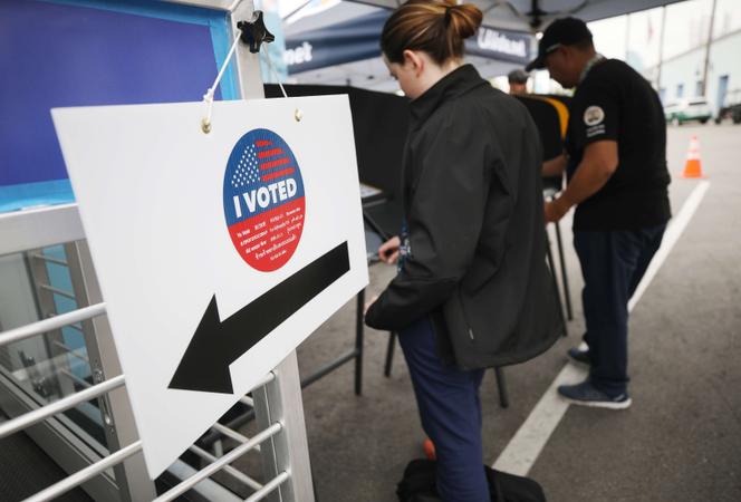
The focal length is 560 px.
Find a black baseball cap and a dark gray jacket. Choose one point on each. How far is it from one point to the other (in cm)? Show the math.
Black baseball cap: at (559, 39), depth ≈ 211.7 cm
Dark gray jacket: at (473, 228), depth ≈ 132.7 cm
Gap across the image ≈ 87.8 cm
Depth gap = 211.7 - 132.7 = 79.0 cm
Total distance = sqrt(gap across the image^2 + depth gap^2) = sqrt(87.8^2 + 79.0^2) = 118.1 cm
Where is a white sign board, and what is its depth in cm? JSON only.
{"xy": [213, 243], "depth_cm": 81.4}
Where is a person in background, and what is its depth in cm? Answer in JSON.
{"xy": [607, 195], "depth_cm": 209.4}
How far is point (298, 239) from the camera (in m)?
0.975
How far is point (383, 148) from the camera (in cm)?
238.6
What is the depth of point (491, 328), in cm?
143.4
